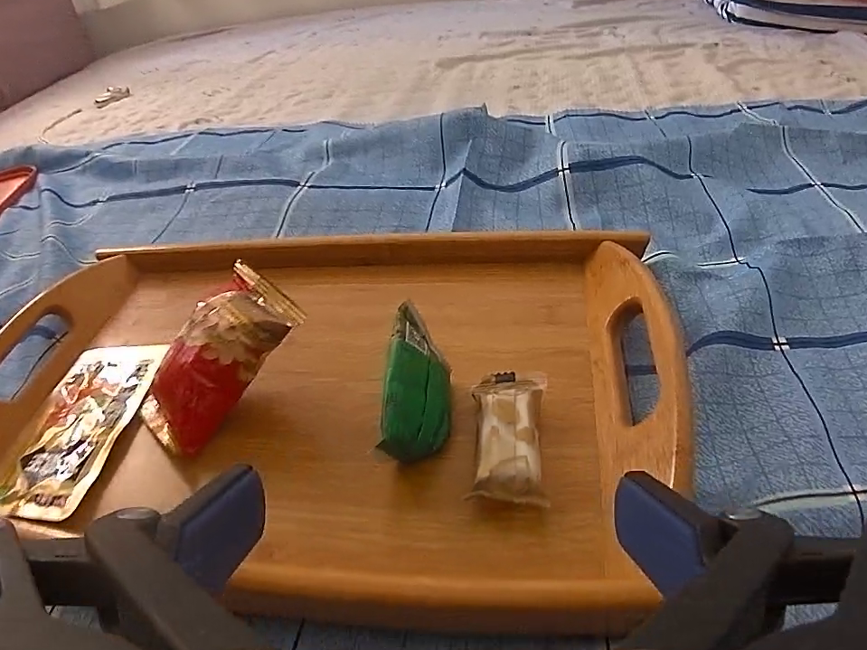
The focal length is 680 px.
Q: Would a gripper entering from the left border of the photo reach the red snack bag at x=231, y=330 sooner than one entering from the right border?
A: yes
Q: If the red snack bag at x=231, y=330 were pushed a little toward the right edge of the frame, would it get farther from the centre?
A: no
